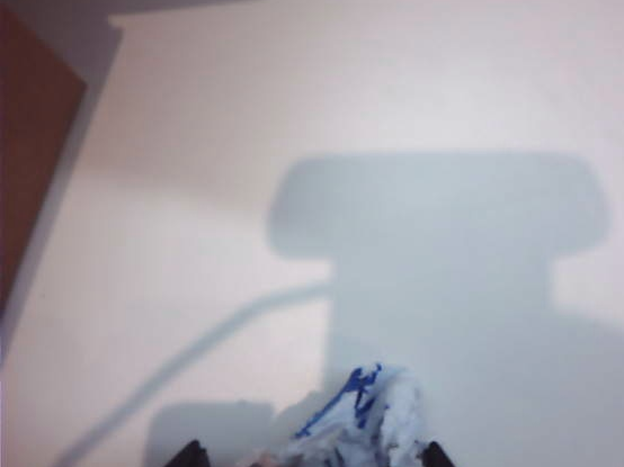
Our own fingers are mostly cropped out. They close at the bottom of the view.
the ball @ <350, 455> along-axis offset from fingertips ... 0.4 inches
